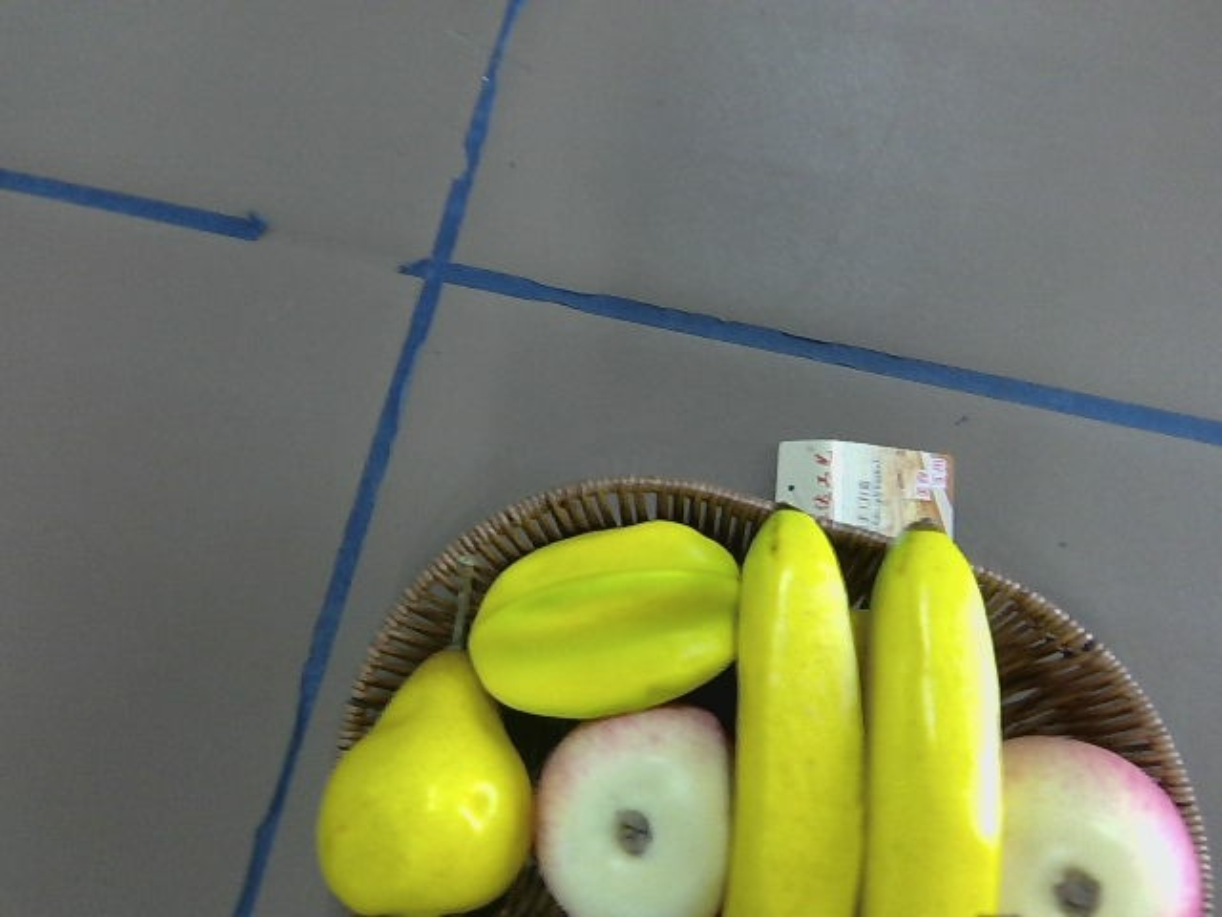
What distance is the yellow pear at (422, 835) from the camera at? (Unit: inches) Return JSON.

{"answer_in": 11.0}

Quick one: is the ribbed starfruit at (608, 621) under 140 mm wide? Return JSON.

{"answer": true}

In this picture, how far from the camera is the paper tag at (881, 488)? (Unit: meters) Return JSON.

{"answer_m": 0.367}

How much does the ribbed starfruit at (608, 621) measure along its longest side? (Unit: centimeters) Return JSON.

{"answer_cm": 9.8}

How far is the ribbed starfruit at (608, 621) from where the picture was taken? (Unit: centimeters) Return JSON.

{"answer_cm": 30.3}

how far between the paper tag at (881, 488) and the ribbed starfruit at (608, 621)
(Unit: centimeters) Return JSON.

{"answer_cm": 13.7}

